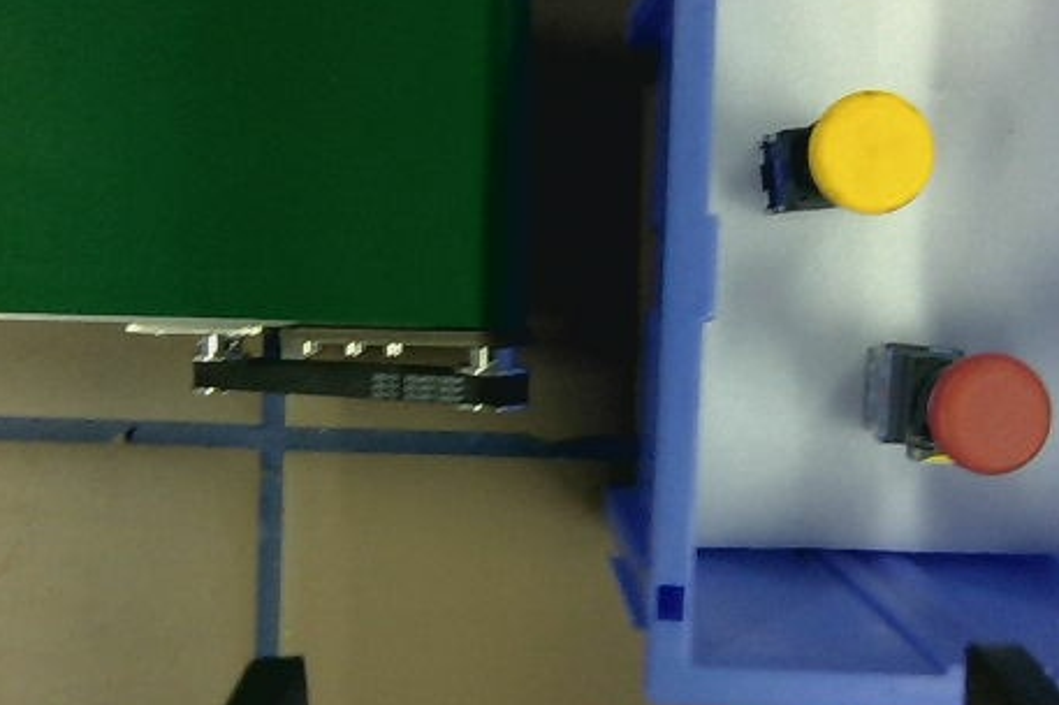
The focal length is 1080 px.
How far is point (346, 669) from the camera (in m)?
0.440
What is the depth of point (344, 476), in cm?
43.7
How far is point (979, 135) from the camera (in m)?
0.412
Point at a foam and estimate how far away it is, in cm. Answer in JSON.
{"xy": [969, 5], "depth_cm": 41.0}
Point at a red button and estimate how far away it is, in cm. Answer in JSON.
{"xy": [990, 400], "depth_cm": 33.3}
